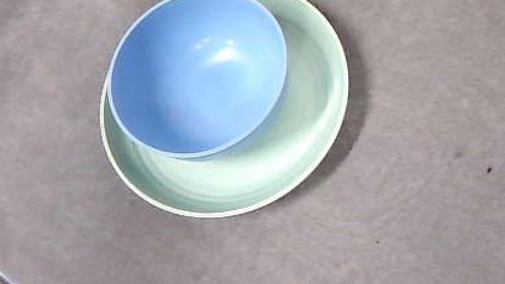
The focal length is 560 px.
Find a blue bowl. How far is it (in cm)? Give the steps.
Pixel: (198, 66)
Edges: (110, 73), (284, 73)
Span in the image = 284 - 110 = 174 px
Real span ~ 13.0 cm
Depth = focal length * real span / span in the image = 560 * 13.0 / 174 = 41.8 cm
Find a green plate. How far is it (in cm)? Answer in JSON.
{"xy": [236, 180], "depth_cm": 42.6}
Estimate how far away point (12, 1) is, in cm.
53.4
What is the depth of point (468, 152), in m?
0.411
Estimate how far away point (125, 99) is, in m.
0.421
